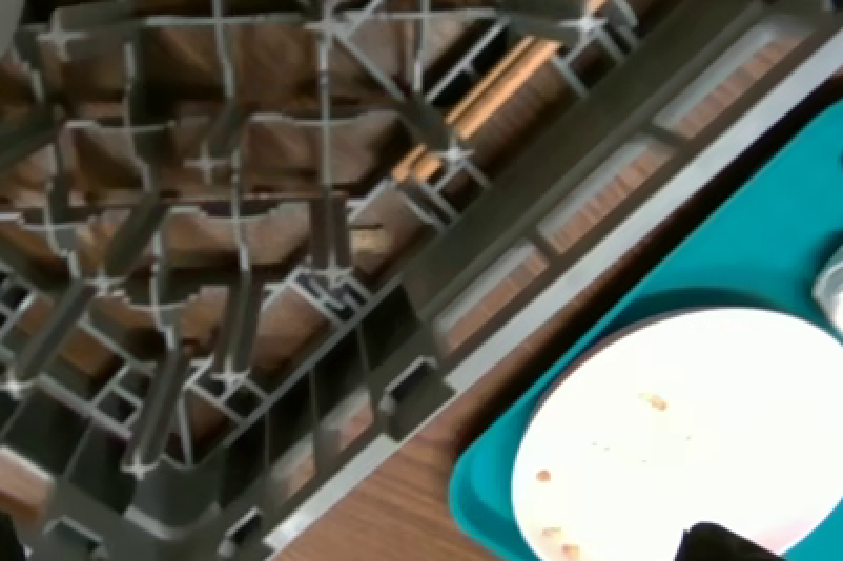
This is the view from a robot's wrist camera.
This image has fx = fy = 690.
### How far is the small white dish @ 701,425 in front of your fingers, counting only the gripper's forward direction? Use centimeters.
22.9 centimeters

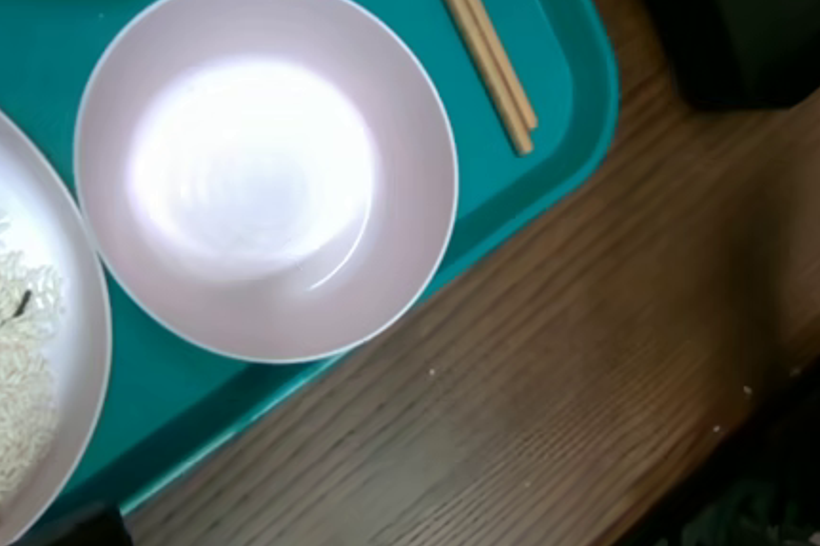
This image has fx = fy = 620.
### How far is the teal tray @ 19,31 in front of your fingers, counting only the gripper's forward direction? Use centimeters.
15.4 centimeters

